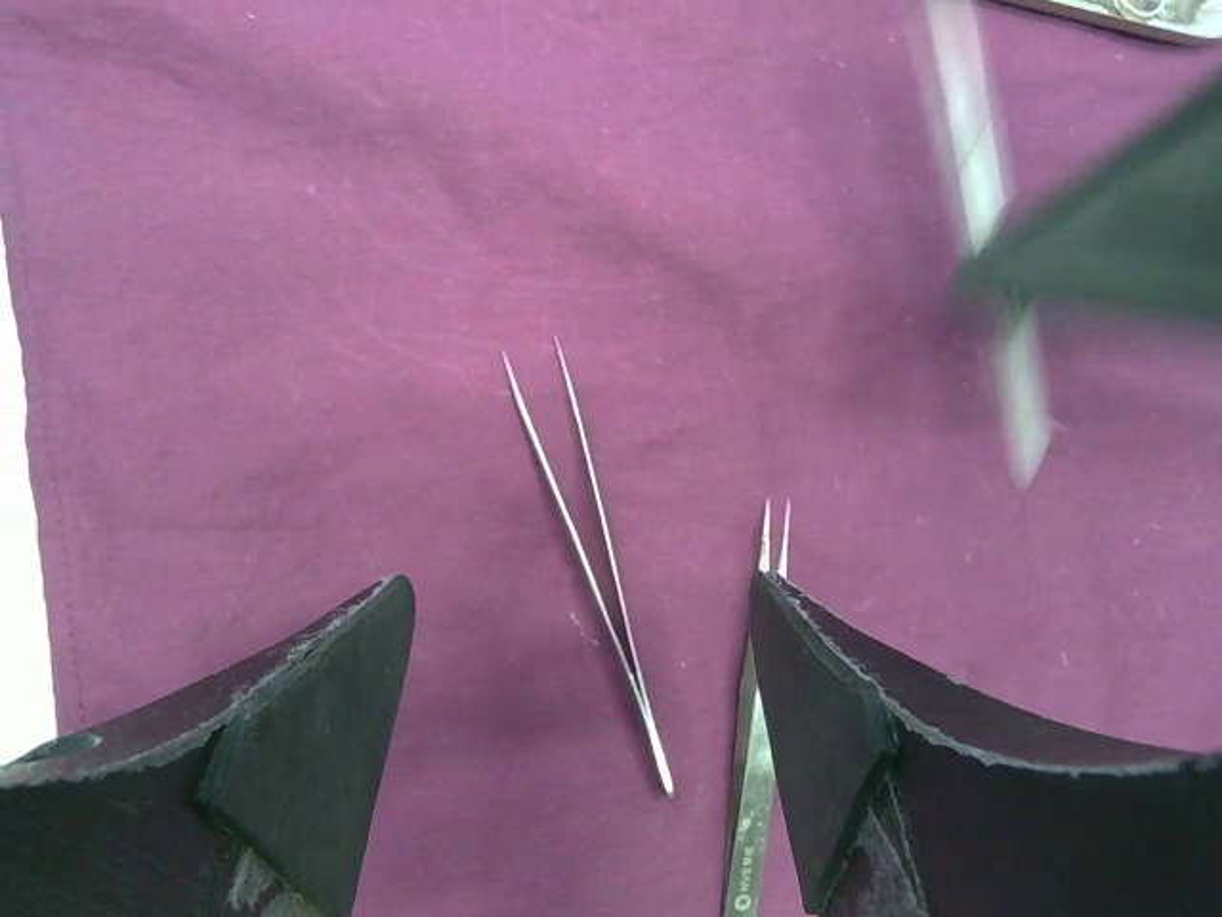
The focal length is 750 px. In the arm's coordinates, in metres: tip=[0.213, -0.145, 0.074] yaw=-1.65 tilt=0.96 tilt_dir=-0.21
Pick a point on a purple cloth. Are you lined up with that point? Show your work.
Purple cloth: pixel (291, 218)
Where the gripper would land if it went straight down: (547, 575)
Offset right in the picture ≈ -0.073 m
Offset up in the picture ≈ 0.096 m
Picture right, in the arm's axes = (cos(yaw), sin(yaw)) = (cos(-1.65), sin(-1.65)) = (-0.079, -0.997)
Picture up, in the arm's axes = (-sin(yaw), cos(yaw)) = (0.997, -0.079)
Move = offset right × picture right + offset up × picture up = -0.073 × (-0.079, -0.997) + 0.096 × (0.997, -0.079) = (0.101, 0.065) m
New position = tip + move = (0.213, -0.145) + (0.101, 0.065) = (0.314, -0.080) m
Length of the move = √(0.101² + 0.065²) = 0.120 m
Lined up (within 0.02 m)? 0.120 ≥ 0.02, so no
